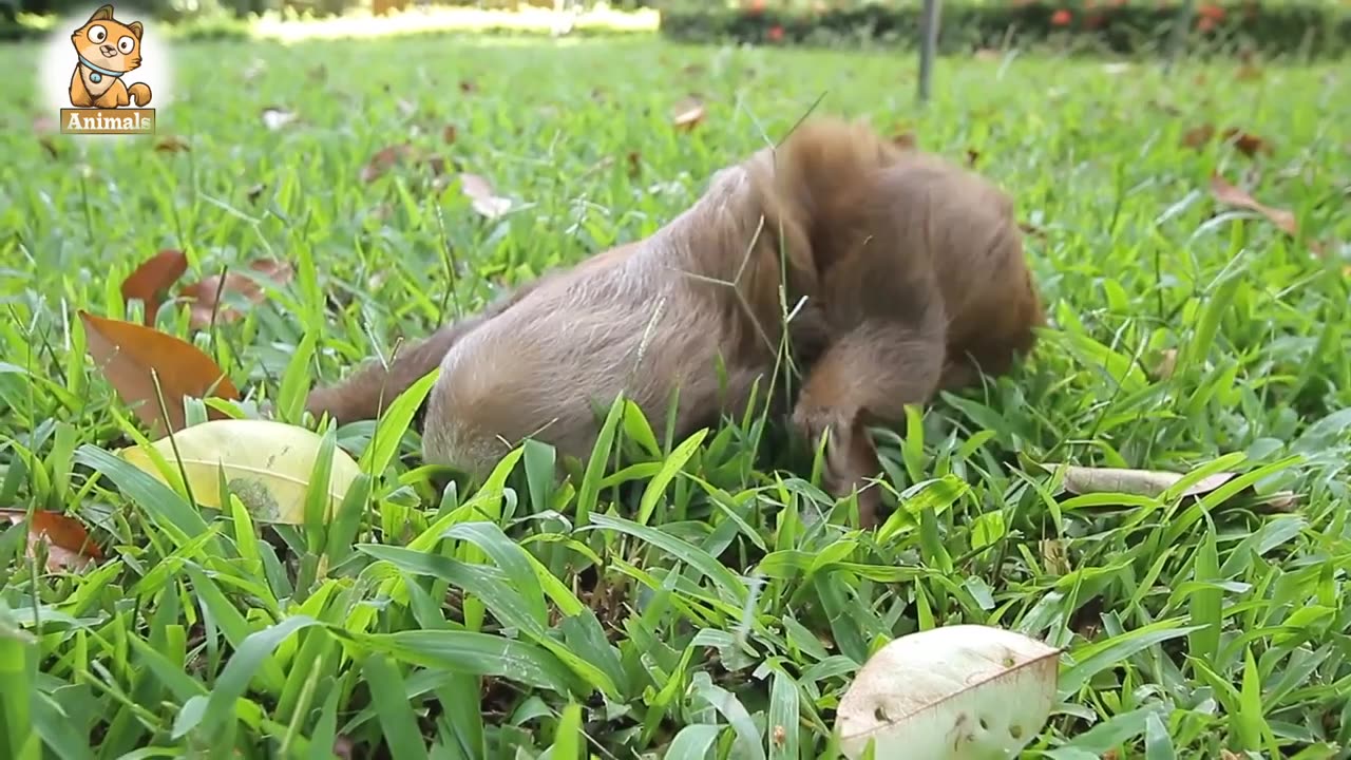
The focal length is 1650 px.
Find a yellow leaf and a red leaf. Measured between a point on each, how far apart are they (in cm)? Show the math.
Yellow leaf: at (250, 466), depth ≈ 54.8 cm
Red leaf: at (157, 359), depth ≈ 61.6 cm
Gap across the image ≈ 6.4 cm
Depth gap = 61.6 - 54.8 = 6.8 cm
Distance = sqrt(gap across the image^2 + depth gap^2) = sqrt(6.4^2 + 6.8^2) = 9.3 cm
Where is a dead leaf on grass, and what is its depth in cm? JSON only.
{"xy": [1162, 485], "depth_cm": 58.9}
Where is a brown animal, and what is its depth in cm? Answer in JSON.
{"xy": [720, 303], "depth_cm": 61.0}
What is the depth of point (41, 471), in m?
0.567
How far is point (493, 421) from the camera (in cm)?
55.9
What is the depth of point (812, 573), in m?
0.532
